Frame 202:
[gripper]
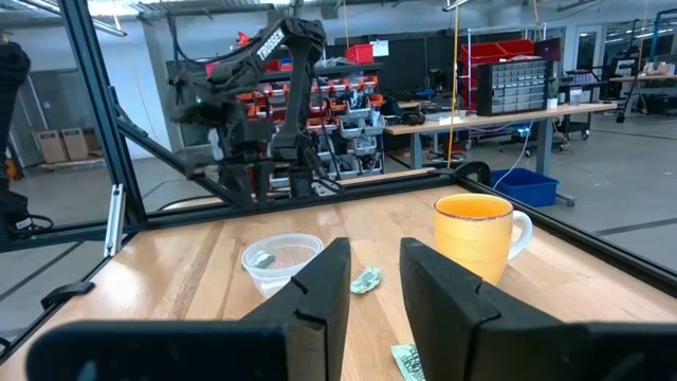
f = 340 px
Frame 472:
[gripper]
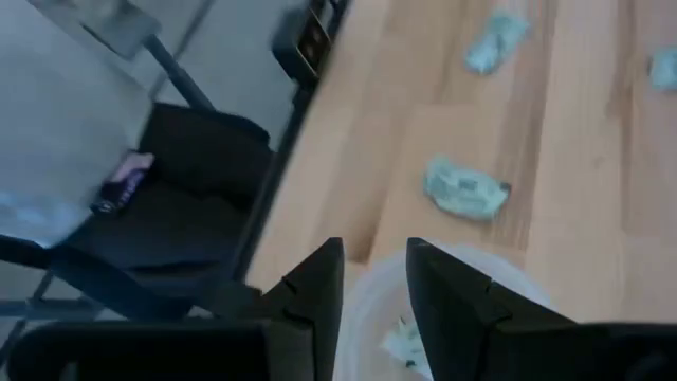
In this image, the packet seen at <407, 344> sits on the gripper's right.
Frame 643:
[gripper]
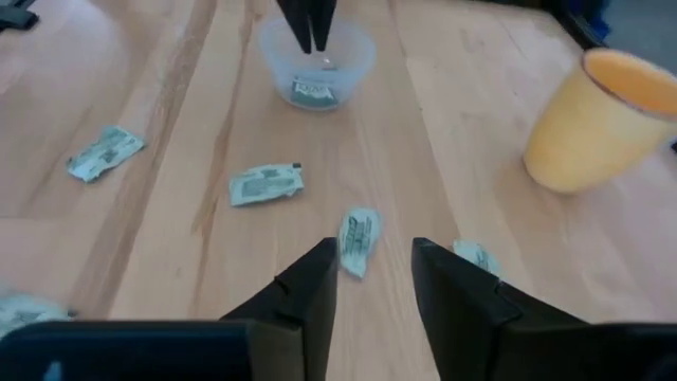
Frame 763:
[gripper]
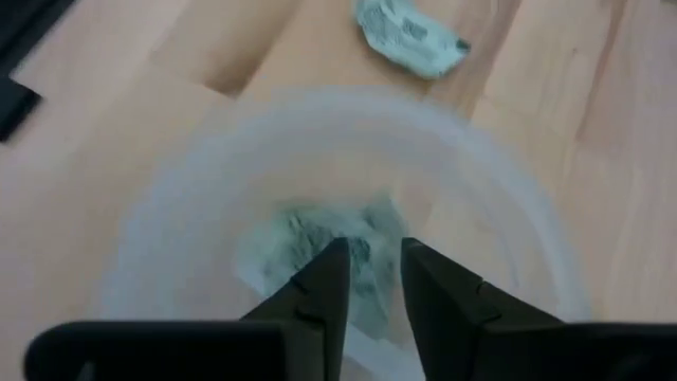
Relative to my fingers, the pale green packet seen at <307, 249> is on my left.
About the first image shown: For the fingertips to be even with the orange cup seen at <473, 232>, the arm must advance 23 cm.
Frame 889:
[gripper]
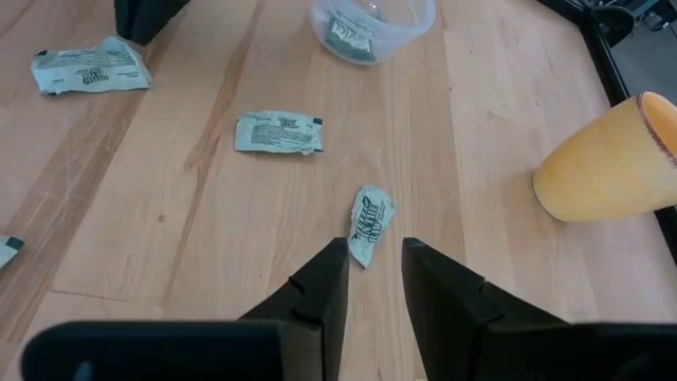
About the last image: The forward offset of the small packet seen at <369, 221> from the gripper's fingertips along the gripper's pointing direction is 11 cm.
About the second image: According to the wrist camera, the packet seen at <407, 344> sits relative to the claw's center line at 10 cm down.
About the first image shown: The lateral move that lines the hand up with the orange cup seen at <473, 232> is 13 cm to the right.
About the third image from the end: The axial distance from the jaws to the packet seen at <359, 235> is 13 cm.
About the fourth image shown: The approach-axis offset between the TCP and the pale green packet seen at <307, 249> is 2 cm.
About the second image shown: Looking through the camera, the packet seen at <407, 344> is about 20 cm away.
